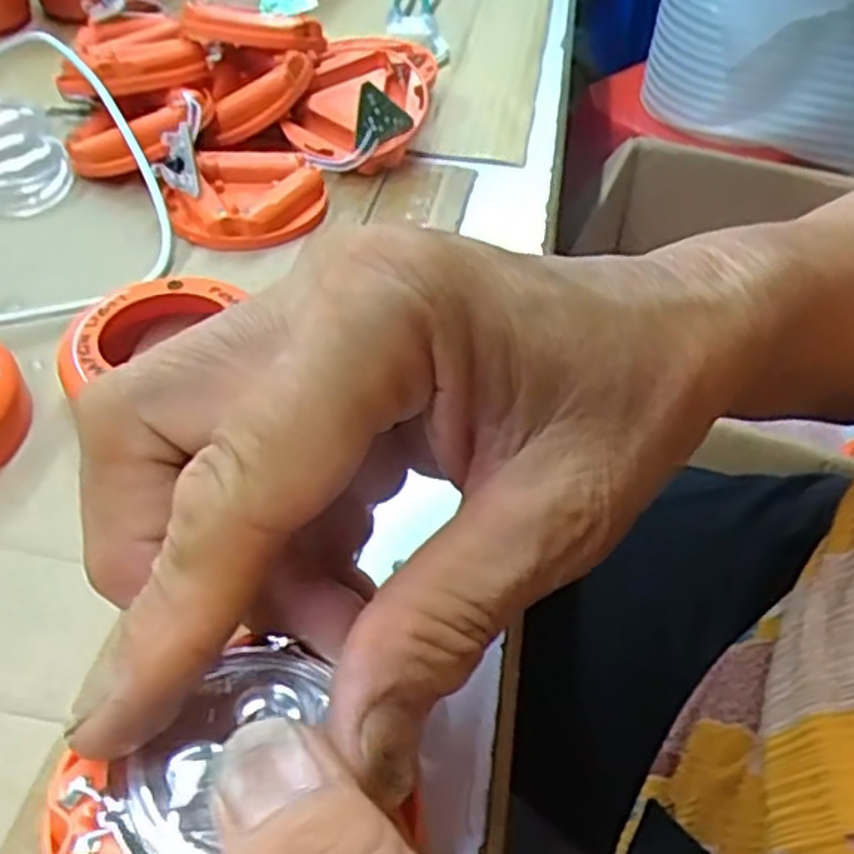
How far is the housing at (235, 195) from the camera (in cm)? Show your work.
Edge pixels: (164, 200), (328, 200)
Real size ≈ 6.5 cm
Size in pixels = 328 - 164 = 164 px
Focal length ≈ 850 px
Depth = focal length · real size / size in pixels = 850 · 6.5 / 164 = 33.7 cm
